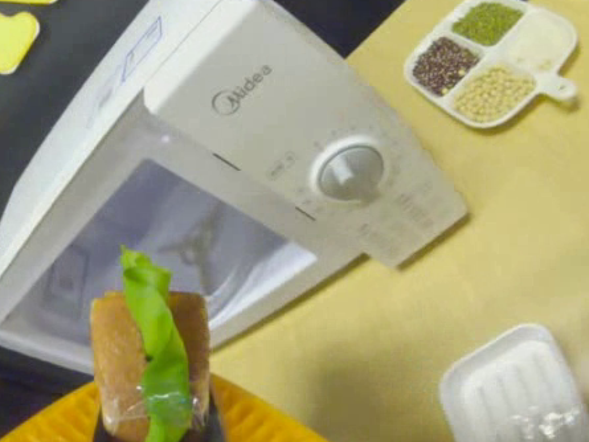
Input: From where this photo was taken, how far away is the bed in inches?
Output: bed not found
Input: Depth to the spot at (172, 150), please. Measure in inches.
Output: 8.9 inches
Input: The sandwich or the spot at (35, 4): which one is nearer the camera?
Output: the sandwich
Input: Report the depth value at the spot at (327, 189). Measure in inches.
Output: 9.6 inches
